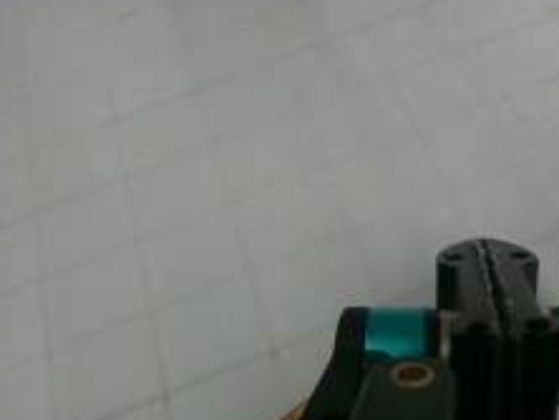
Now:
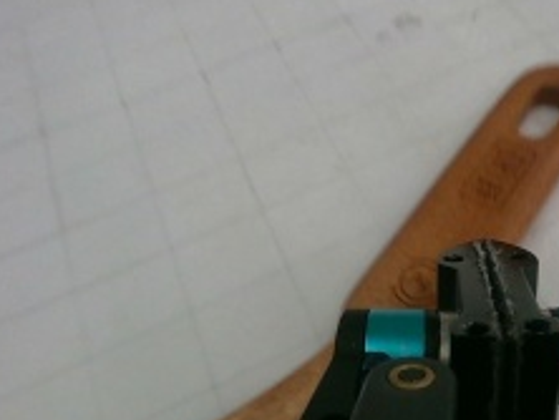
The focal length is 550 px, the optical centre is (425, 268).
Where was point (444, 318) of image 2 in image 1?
on the gripper
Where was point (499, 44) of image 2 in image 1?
out of view
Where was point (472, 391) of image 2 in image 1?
on the gripper
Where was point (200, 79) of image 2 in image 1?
hidden
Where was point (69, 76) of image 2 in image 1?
[192, 288]
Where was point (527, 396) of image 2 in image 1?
on the gripper
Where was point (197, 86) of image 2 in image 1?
hidden
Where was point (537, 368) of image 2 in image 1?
on the gripper
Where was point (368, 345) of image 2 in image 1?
on the gripper
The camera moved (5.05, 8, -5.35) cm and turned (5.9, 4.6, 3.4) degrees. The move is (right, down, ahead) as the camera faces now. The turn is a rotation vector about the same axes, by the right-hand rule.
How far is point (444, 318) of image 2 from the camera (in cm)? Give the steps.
Same point in image 1: it moves with the camera, so can't triangulate
Depth ≈ 7.9 cm
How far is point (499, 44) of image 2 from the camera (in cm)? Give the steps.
Same point in image 1: out of view, so can't triangulate
Depth ≈ 16.5 cm
